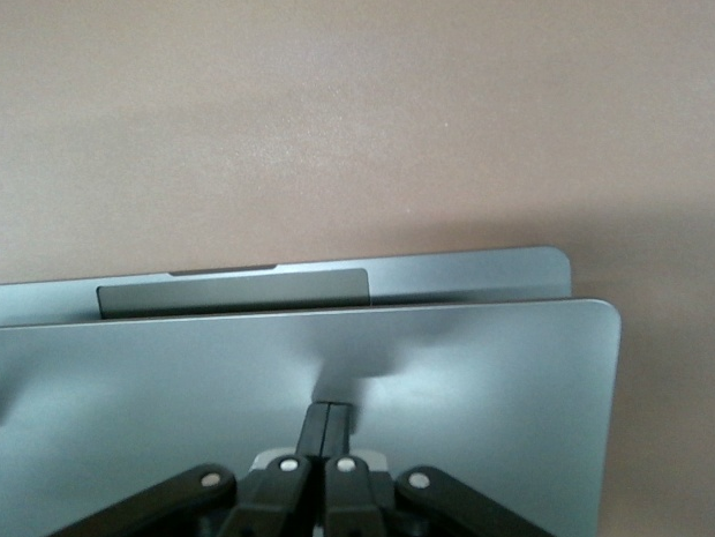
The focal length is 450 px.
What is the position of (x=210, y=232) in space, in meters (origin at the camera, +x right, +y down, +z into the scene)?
(-0.070, -0.017, 0.212)

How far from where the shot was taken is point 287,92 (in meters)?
0.196

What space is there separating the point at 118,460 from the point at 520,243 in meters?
0.191

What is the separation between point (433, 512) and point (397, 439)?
0.067 m

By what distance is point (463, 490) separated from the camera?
0.346 ft

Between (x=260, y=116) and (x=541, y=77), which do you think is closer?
(x=541, y=77)

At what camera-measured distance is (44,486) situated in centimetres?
19.0

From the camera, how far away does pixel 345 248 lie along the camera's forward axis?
20.3 cm

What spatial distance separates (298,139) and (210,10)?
2.68 inches

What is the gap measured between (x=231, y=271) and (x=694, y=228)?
19.9 centimetres

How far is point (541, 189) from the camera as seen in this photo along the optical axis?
186 millimetres

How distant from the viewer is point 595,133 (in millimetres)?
180

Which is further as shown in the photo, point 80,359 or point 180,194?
point 180,194

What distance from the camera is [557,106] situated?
18.0cm

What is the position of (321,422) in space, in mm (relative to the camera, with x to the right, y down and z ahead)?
(-12, 50, 144)

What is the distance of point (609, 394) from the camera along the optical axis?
151 mm

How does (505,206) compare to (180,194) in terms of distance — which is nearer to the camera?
(505,206)
